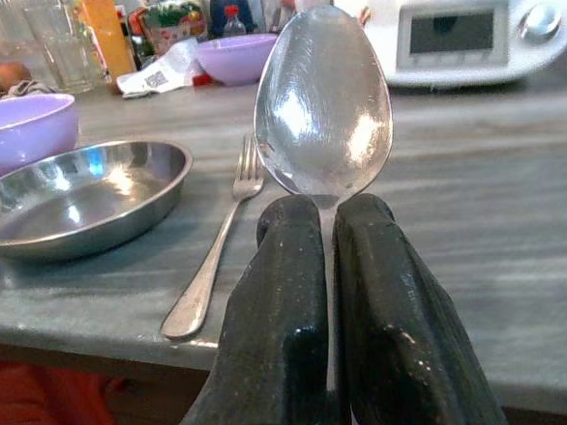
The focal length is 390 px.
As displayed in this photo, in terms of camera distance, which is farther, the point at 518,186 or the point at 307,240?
the point at 518,186

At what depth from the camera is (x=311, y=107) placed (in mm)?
126

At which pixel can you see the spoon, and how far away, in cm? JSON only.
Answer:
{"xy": [322, 102], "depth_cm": 12.5}

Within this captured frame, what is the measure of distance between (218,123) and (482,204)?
0.32m

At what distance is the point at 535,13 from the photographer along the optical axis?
40.8cm

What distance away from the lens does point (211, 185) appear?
306 mm

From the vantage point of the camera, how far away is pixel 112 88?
0.69 meters

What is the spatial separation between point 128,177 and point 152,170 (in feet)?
0.07

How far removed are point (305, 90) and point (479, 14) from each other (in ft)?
1.36

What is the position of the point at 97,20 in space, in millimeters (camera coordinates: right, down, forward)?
(-305, -314, 636)

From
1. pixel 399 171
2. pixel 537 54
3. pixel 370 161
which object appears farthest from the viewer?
pixel 537 54

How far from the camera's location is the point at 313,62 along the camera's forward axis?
12.5 cm

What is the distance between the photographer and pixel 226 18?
2.267 ft

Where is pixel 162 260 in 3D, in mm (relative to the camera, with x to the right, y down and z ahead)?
(-71, 28, 231)

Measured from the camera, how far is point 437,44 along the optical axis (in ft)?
1.45

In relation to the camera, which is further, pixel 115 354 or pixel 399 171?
pixel 399 171

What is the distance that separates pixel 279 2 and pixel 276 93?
657mm

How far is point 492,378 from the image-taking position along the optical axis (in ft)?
0.47
